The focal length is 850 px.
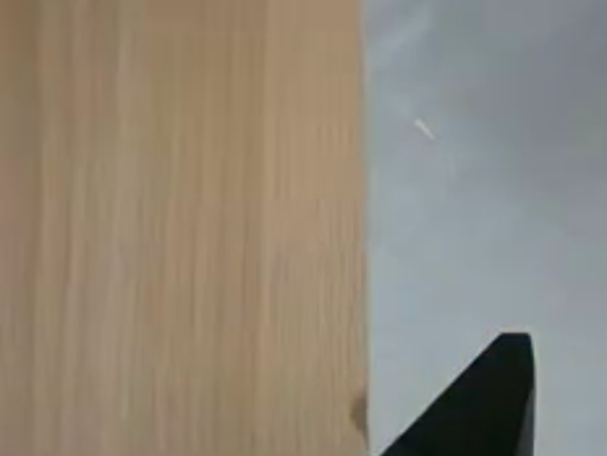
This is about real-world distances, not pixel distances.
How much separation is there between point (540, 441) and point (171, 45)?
0.243 metres

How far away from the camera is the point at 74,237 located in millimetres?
220

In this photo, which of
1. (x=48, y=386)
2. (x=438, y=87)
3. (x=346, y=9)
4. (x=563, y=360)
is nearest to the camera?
(x=48, y=386)

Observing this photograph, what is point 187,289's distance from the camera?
0.220 metres

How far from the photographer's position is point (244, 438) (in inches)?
8.23

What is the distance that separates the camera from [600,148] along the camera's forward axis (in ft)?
1.439

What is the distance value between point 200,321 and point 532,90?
11.32 inches

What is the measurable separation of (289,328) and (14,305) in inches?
2.46

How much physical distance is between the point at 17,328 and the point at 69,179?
39 mm

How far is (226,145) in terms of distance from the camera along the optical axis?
0.236 meters

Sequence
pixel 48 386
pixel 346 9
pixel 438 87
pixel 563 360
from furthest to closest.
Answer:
pixel 438 87, pixel 563 360, pixel 346 9, pixel 48 386

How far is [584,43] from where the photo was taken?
46.2 cm

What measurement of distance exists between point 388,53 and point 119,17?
0.216m

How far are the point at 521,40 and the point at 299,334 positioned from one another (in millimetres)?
294

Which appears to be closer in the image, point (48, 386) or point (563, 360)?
point (48, 386)

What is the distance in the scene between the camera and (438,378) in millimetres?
379

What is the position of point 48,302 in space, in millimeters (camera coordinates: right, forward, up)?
(-57, 214, -17)

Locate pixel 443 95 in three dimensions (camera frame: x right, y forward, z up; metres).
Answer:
(0.073, 0.433, 0.068)

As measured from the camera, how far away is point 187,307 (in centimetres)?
21.8

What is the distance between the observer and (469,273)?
0.399 meters

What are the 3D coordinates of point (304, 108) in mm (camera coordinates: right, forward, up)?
(1, 244, 34)

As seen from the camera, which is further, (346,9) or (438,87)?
(438,87)
